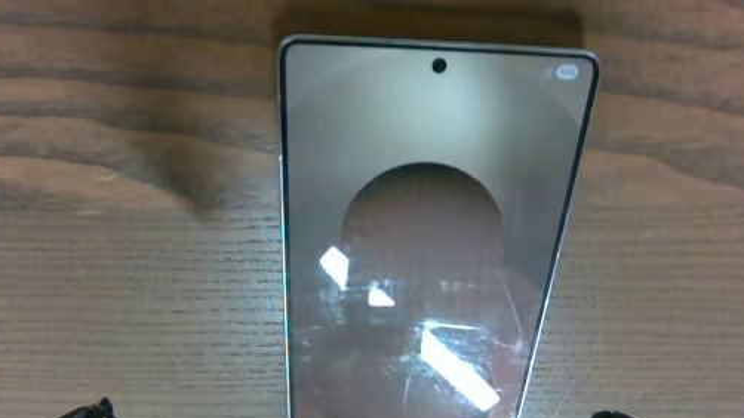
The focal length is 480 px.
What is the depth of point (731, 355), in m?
0.161
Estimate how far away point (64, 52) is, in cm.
11.9
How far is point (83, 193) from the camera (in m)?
0.134
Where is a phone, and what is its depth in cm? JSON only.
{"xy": [436, 126], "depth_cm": 12.0}
